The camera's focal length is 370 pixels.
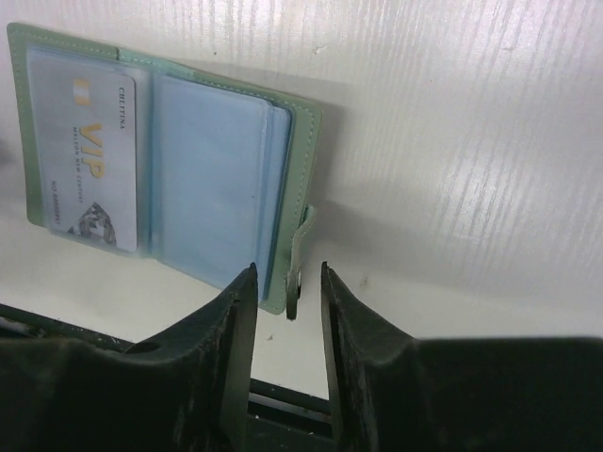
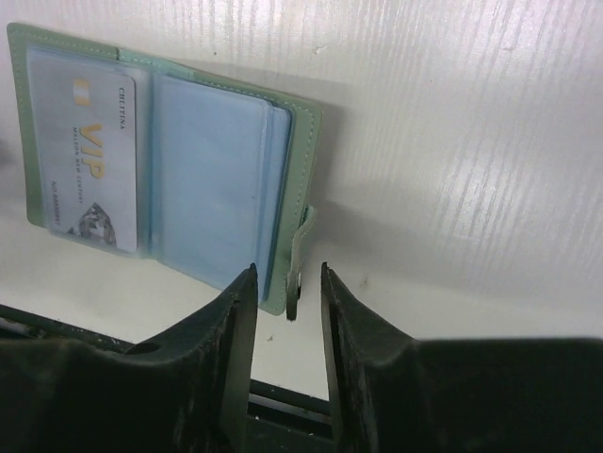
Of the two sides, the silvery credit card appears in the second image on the left.
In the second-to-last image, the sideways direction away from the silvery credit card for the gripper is right.
